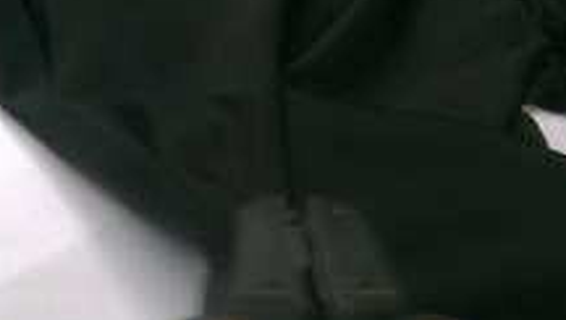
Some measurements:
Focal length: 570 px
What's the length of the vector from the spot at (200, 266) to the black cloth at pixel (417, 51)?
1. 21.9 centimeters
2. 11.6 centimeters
2.
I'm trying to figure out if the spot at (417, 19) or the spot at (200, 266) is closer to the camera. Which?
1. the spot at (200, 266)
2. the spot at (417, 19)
1.
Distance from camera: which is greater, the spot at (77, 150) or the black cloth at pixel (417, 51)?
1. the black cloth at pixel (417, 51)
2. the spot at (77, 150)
1.
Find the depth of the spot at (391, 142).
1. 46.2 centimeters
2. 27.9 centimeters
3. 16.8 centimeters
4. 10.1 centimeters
3.
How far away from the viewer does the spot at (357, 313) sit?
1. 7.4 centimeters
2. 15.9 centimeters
1.
